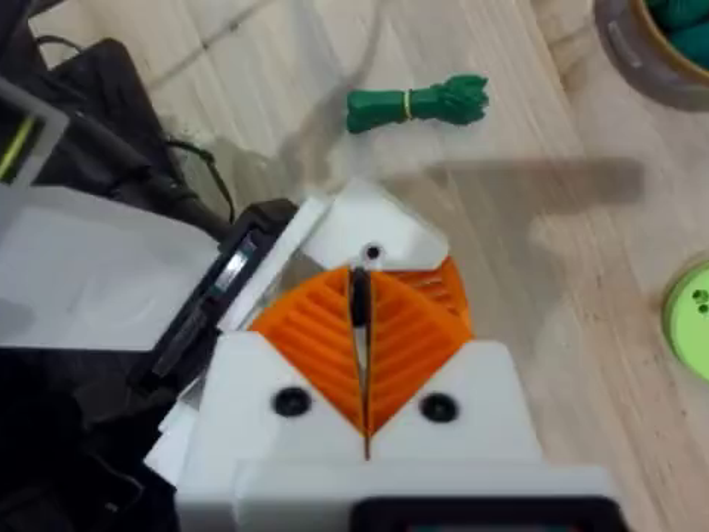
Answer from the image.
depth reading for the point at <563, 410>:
0.408 m
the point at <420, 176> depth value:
0.399 m
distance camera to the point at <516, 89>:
0.377 m
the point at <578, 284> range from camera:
0.391 m
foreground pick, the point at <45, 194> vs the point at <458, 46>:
the point at <45, 194>
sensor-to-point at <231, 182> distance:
0.427 m
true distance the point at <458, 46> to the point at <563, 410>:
0.278 m
